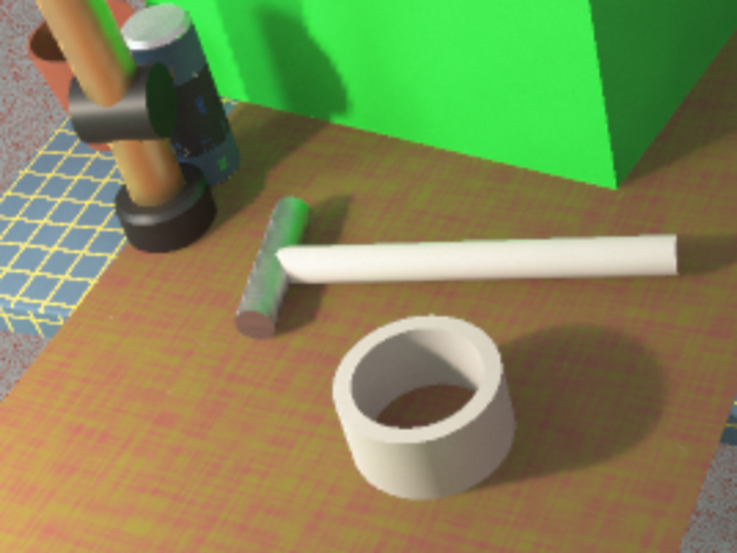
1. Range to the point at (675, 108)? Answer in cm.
Close to 102.5cm.
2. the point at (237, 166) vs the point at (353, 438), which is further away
It's the point at (237, 166).
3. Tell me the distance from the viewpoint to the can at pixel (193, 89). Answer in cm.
It's roughly 102.2cm from the lens.
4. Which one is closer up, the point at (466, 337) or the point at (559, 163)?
That would be the point at (466, 337).
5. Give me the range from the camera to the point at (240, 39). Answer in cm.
Looks like 110.3cm.
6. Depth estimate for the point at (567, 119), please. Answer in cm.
That's 96.0cm.
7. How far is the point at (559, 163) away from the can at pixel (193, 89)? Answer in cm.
Approximately 25.9cm.
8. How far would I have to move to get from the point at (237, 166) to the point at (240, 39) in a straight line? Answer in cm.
Around 9.9cm.
